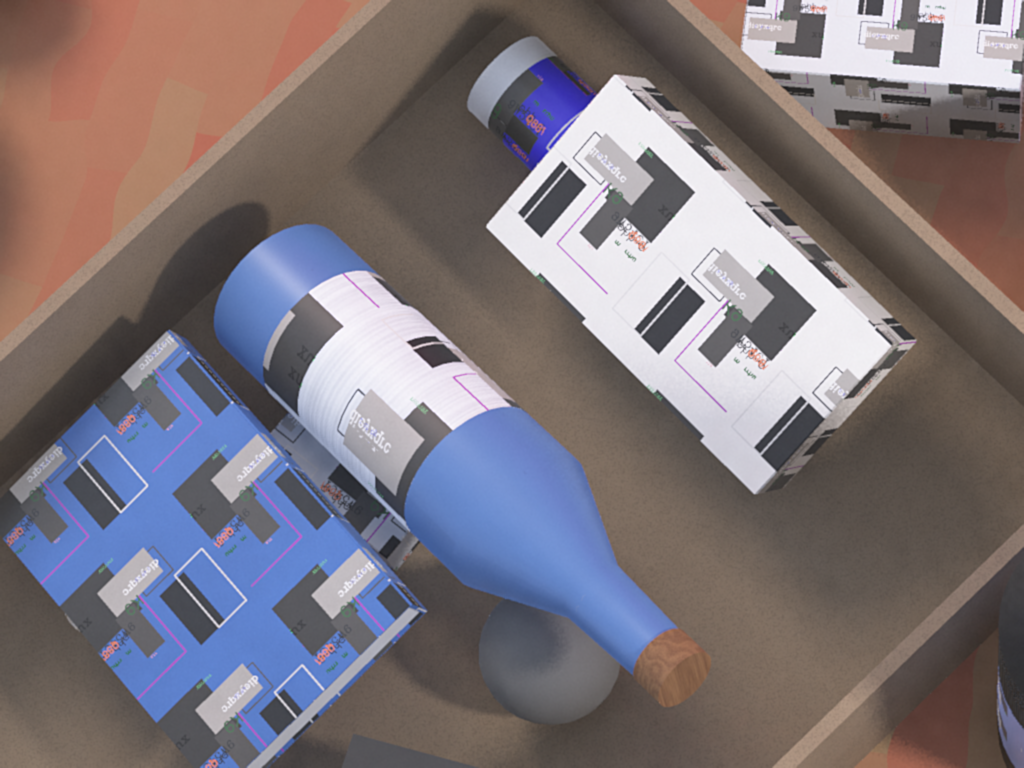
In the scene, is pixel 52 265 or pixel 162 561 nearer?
pixel 162 561

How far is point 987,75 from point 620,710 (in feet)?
1.135

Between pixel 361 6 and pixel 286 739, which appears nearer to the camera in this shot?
pixel 286 739

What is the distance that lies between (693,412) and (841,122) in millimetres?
185

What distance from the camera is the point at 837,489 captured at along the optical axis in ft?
5.454

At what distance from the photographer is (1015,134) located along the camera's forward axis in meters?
1.689

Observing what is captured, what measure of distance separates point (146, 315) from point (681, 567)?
0.945ft

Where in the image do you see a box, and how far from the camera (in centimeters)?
(700, 283), 161.1 centimeters

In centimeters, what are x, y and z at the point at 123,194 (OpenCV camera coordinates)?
(-19.6, -9.6, 175.6)

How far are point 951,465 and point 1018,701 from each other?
250 millimetres

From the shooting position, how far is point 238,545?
5.292 feet

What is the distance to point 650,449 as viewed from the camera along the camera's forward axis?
1.680 metres

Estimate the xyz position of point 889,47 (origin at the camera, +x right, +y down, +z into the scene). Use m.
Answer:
(0.179, -0.159, 1.645)

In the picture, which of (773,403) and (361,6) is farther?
(361,6)

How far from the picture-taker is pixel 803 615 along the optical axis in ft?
5.406

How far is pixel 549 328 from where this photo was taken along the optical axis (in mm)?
1704

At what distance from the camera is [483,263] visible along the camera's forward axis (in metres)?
1.717

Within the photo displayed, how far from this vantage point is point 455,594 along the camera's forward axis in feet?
5.488

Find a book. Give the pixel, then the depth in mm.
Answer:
[204,562], 1617 mm
